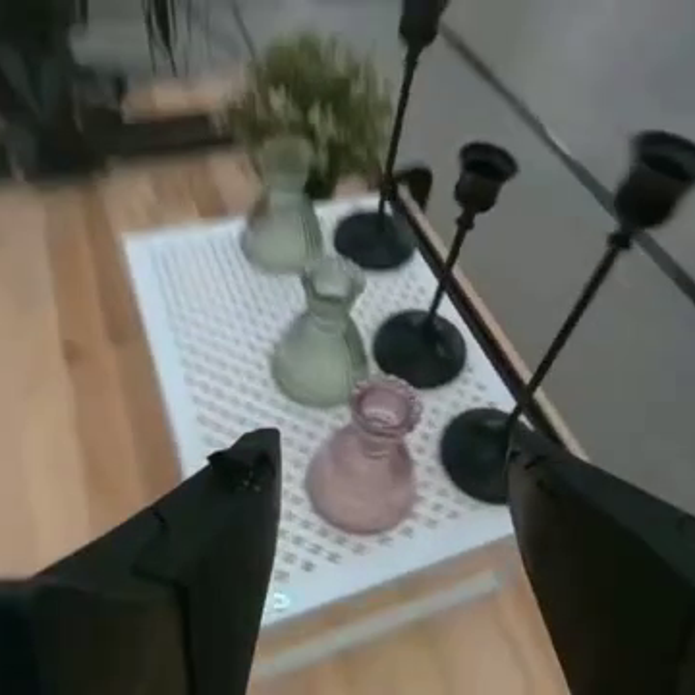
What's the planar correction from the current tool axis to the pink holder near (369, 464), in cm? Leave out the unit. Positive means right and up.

0.8, -13.2

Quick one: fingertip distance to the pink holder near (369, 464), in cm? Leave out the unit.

25.7

